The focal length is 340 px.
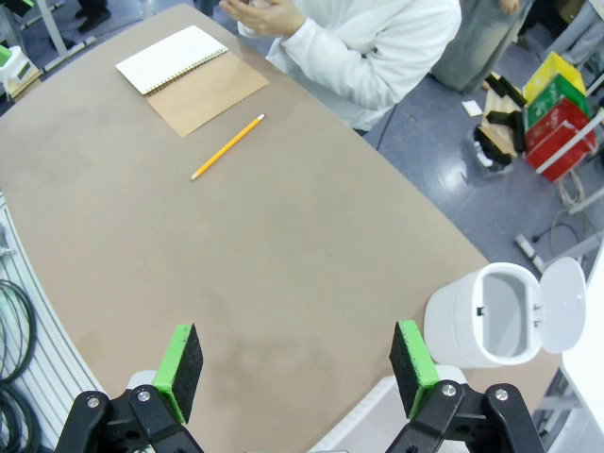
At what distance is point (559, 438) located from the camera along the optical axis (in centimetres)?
113.8

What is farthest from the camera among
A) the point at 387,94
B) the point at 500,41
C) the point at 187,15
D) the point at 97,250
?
the point at 500,41

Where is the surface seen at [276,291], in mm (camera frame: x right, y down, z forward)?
(-36, 83, 487)

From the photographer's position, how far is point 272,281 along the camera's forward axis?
0.491 m

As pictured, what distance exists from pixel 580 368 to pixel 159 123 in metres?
0.973

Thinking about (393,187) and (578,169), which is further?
(578,169)

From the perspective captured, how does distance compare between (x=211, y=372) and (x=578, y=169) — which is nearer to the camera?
(x=211, y=372)

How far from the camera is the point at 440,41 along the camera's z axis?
1.703 ft

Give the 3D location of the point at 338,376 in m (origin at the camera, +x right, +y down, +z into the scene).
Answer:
(0.051, 0.201, 0.454)

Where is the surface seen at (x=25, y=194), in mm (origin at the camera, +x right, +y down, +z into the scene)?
(-509, -71, 481)

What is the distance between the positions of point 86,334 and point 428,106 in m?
2.058

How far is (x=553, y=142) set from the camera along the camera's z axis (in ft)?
5.325

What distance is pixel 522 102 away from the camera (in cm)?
200.7

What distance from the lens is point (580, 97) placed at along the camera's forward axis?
1.477 m

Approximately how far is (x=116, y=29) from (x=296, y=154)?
7.352ft

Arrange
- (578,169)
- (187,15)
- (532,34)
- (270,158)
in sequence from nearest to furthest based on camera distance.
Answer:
(270,158)
(187,15)
(578,169)
(532,34)

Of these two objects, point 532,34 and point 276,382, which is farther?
point 532,34

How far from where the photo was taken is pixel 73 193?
0.495 metres

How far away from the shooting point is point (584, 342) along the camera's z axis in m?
0.528

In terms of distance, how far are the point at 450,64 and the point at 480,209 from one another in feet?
3.034

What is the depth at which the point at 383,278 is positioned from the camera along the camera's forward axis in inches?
20.28

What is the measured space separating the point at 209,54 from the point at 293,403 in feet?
2.186

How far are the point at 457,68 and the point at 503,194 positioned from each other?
823 mm
